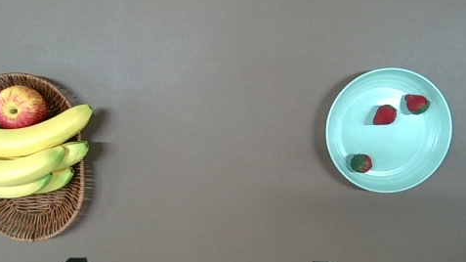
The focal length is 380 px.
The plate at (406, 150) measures 0.20 metres across.
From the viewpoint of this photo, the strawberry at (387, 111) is 0.59 metres away.
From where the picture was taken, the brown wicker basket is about 0.65 metres away.
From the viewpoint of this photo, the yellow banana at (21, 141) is 0.55 metres away.
